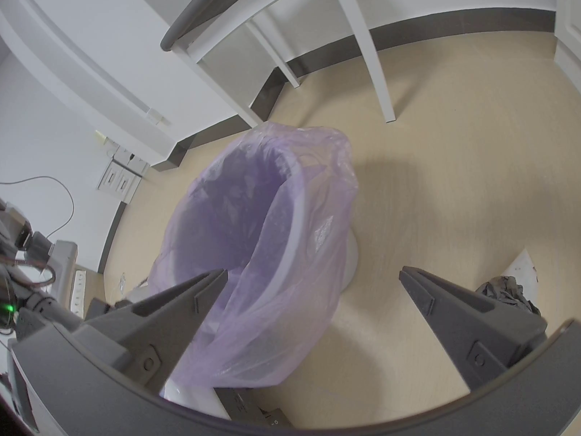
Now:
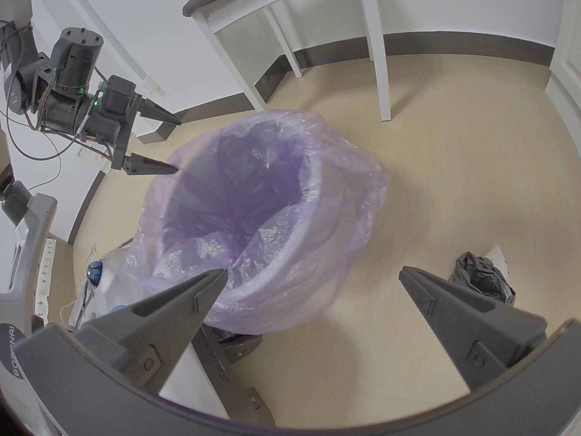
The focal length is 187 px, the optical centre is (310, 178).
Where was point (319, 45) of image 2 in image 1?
[311, 50]
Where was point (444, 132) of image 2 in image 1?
[455, 125]
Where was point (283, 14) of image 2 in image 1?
[267, 25]
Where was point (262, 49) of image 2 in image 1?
[255, 64]
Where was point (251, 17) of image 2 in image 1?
[238, 35]
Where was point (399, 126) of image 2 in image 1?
[405, 124]
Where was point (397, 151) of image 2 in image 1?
[406, 153]
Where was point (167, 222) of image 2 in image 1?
[172, 268]
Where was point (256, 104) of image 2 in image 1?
[252, 123]
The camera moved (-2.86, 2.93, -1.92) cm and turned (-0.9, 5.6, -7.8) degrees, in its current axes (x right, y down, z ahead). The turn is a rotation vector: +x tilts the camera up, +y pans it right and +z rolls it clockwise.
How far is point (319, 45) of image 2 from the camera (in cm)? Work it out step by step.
Same point in image 1: (311, 50)
Lens distortion: too large to triangulate
Estimated depth ≈ 69.8 cm
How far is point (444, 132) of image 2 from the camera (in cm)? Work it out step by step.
Same point in image 1: (455, 125)
Lens distortion: too large to triangulate
Estimated depth ≈ 39.3 cm
